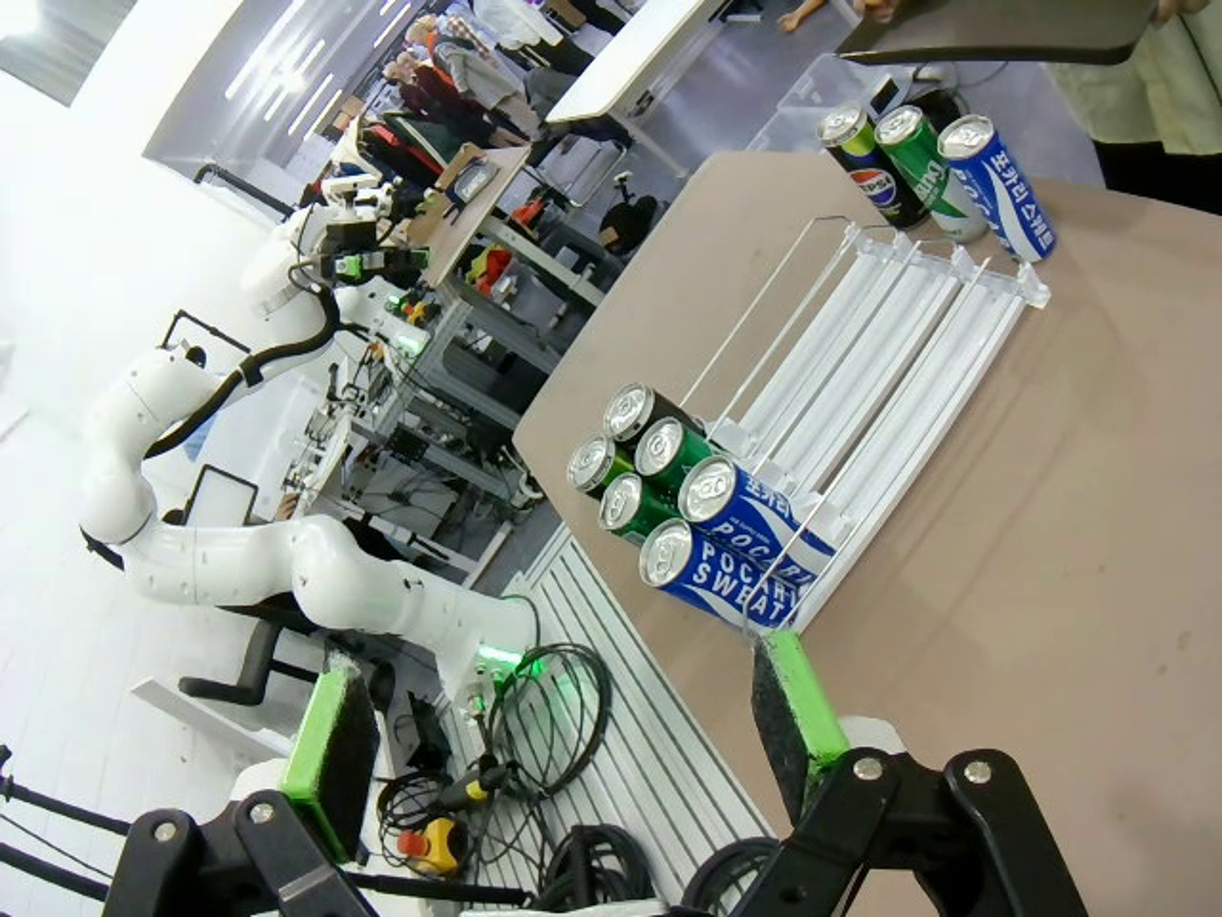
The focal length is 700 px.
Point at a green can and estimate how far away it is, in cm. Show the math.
Position in the image: (673, 449)
Opposite edges: (646, 480), (689, 430)
Size in the image = sqrt((689 - 646)^2 + (480 - 430)^2) = 66 px
True size: about 5.2 cm
Distance from the camera = focal length * true size / size in the image = 700 * 5.2 / 66 = 55.2 cm
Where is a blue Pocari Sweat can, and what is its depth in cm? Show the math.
Position in the image: (728, 505)
Opposite edges: (737, 550), (776, 491)
Size in the image = sqrt((776 - 737)^2 + (550 - 491)^2) = 71 px
True size: about 5.1 cm
Distance from the camera = focal length * true size / size in the image = 700 * 5.1 / 71 = 50.3 cm
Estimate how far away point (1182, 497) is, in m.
0.34
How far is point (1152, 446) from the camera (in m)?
0.37
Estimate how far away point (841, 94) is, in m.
2.13
